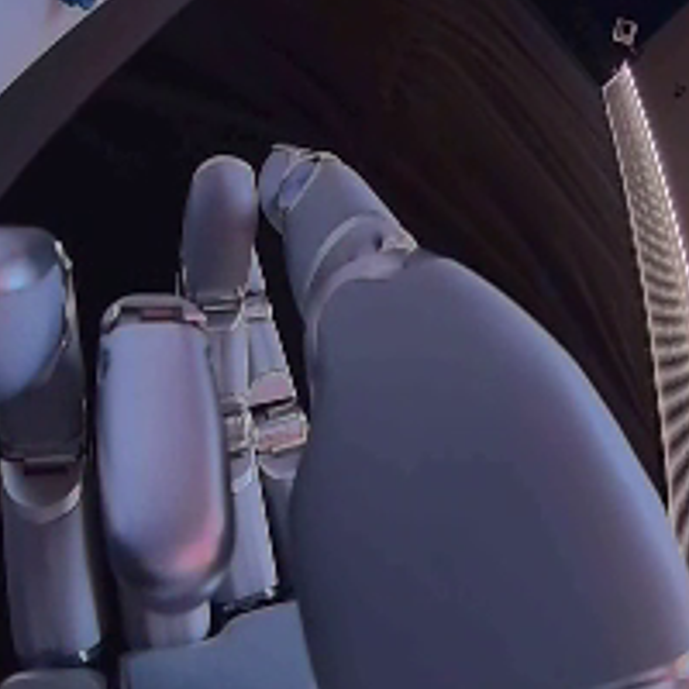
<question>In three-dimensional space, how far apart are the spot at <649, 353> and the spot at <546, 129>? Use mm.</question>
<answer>811</answer>
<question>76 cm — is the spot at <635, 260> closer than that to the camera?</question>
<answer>no</answer>
